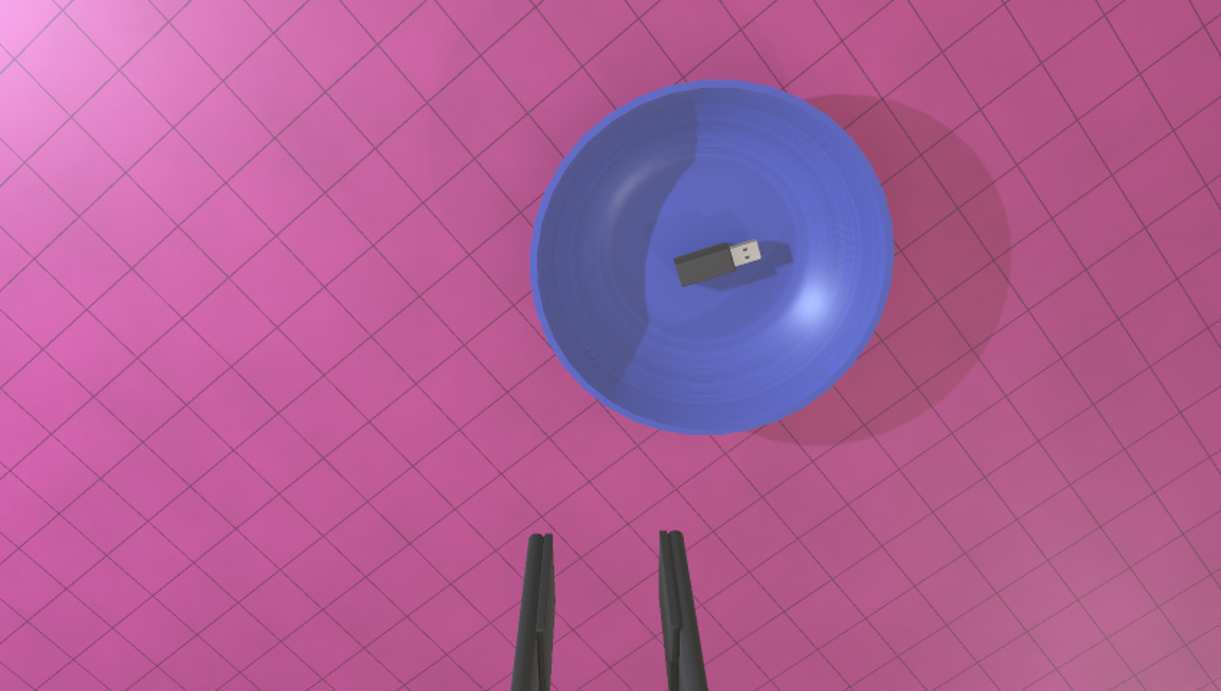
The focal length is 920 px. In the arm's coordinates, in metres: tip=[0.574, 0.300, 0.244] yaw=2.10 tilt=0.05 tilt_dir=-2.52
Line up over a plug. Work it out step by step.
Plug: at (714, 261)
Spot straight below the gripper: (602, 262)
Offset right in the image ≈ 0.049 m
Offset up in the image ≈ 0.002 m
Image right, in the arm's axes = (cos(yaw), sin(yaw)) = (cos(2.10), sin(2.10)) = (-0.505, 0.863)
Image up, in the arm's axes = (-sin(yaw), cos(yaw)) = (-0.863, -0.505)
Move = offset right × image right + offset up × image up = 0.049 × (-0.505, 0.863) + 0.002 × (-0.863, -0.505) = (-0.026, 0.041) m
New position = tip + move = (0.574, 0.300) + (-0.026, 0.041) = (0.548, 0.341) m
Distance to move = √((-0.026)² + 0.041²) = 0.049 m
Lined up before the move (within 0.02 m)? 0.049 ≥ 0.02, so no
